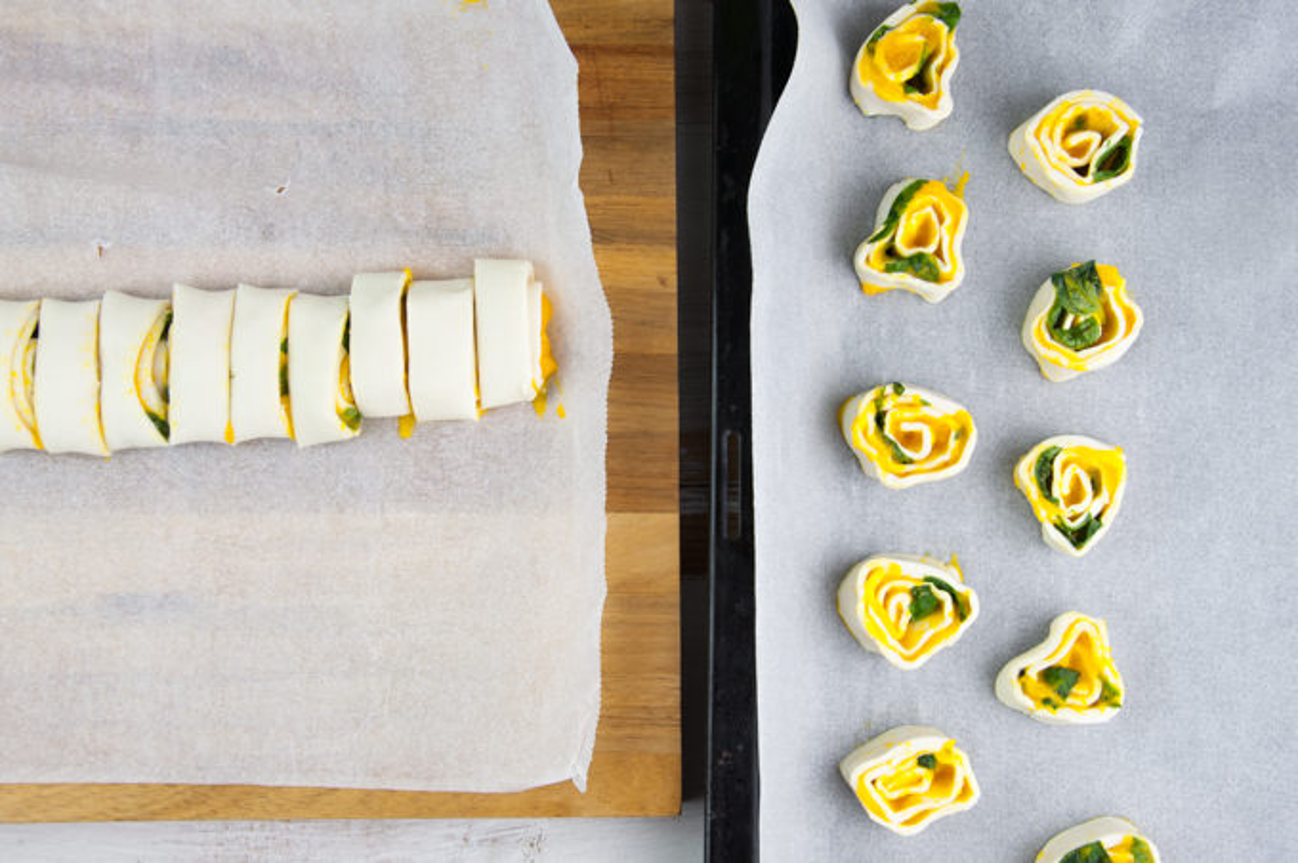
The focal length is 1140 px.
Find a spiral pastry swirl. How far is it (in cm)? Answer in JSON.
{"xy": [911, 778], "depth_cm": 34.0}
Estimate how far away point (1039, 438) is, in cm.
35.7
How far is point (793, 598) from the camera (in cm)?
34.8
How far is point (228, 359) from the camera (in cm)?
37.3
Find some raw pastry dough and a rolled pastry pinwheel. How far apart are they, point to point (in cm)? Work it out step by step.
Raw pastry dough: pixel (69, 378), depth ≈ 37.0 cm
Rolled pastry pinwheel: pixel (134, 371), depth ≈ 37.2 cm
Offset across the image ≈ 2.1 cm
Depth offset = 37.2 − 37.0 = 0.2 cm
Distance = √(offset across the image² + depth offset²) = √(2.1² + 0.2²) = 2.1 cm
